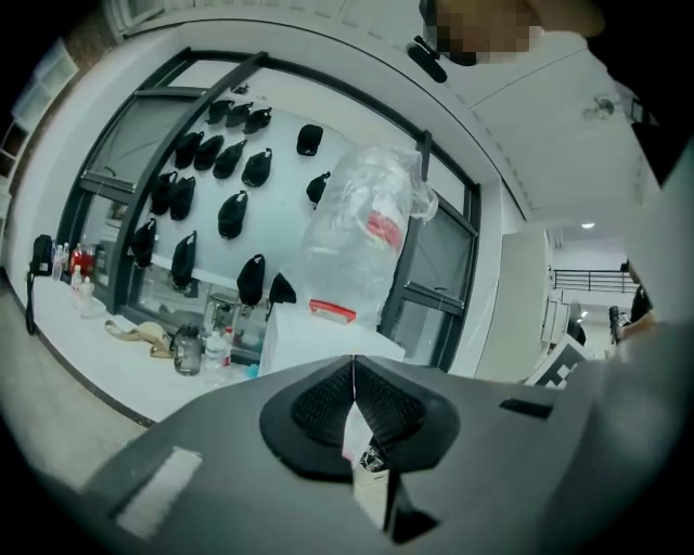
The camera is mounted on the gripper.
farther from lens, the spot at (x=284, y=246) or the spot at (x=476, y=349):
spot at (x=476, y=349)
est. distance the spot at (x=410, y=222) to the spot at (x=211, y=262) (centimeters):
124
closest between the spot at (x=303, y=224) and the spot at (x=410, y=222):
spot at (x=303, y=224)
camera depth of the spot at (x=228, y=255) (centimeters):
75
